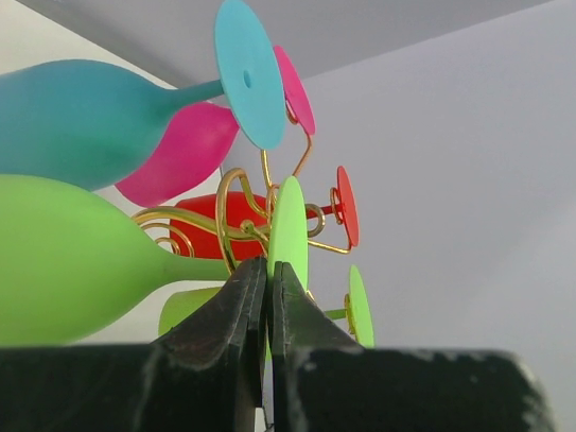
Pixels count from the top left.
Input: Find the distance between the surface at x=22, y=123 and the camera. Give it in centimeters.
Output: 22.4cm
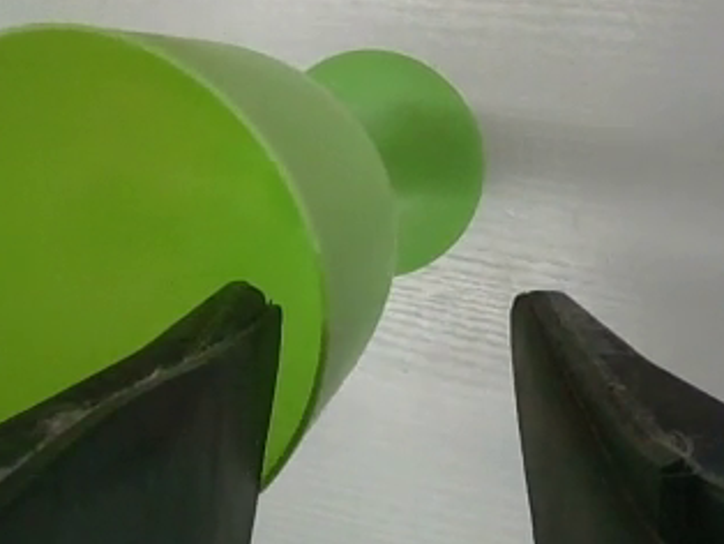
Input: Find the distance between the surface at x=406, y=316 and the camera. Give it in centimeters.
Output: 30.2cm
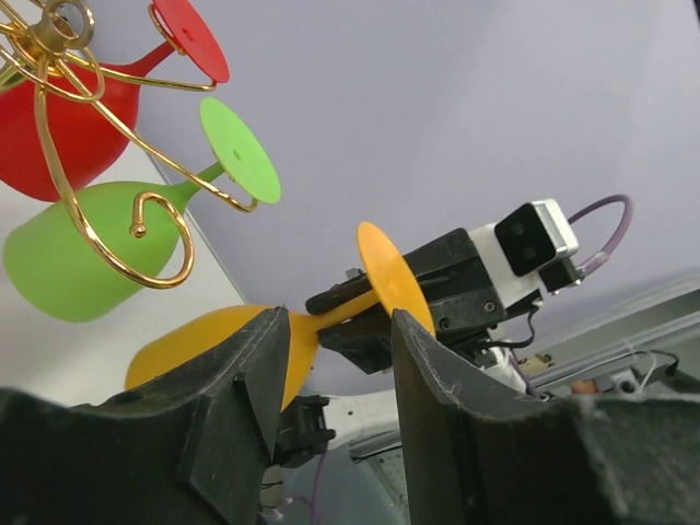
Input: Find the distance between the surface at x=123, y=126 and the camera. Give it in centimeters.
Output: 21.6cm
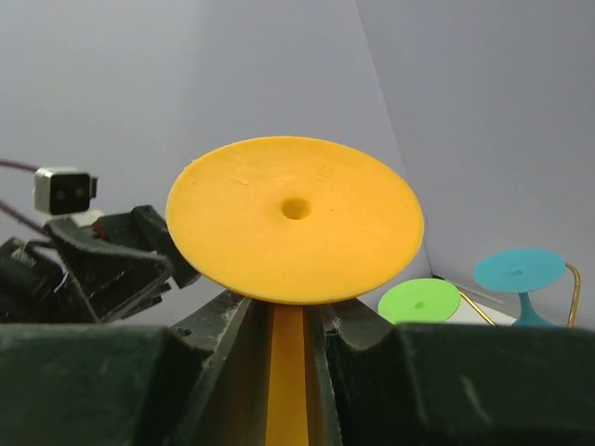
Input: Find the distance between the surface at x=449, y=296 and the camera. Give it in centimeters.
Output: 32.7cm
